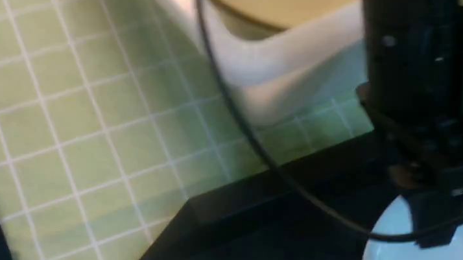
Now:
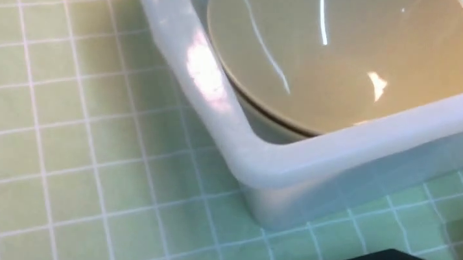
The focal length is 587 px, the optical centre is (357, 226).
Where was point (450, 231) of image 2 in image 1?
hidden
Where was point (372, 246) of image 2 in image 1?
[357, 130]
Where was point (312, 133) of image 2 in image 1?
[285, 27]
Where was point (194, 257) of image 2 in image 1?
[195, 160]
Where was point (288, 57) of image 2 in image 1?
out of view
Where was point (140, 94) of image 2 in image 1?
[116, 9]
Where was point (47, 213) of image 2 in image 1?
[53, 135]
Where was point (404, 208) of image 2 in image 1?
hidden
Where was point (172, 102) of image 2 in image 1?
[148, 13]
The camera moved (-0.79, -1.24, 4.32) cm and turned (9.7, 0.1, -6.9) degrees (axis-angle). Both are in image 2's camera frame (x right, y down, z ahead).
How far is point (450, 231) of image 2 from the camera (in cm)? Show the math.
Match in image 1: hidden, so can't triangulate
Estimated depth ≈ 53.1 cm
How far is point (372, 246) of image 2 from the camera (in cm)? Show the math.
Match in image 1: (357, 130)
Lens distortion: small
Corrected for the turn = (357, 130) rotated by (-9.7, -0.1, 6.9) degrees = (361, 231)
Disparity in y = 231 - 246 = -15 px
Pixels from centre = 231 - 226 = 5 px
Depth = (focal length * move down - pixels from centre * move ahead) / disparity = (587 * (-1.24) - 5 * 4.32) / (-15) = (-727.88 - 21.6) / (-15) = -749.48 / (-15) = 50.0 cm
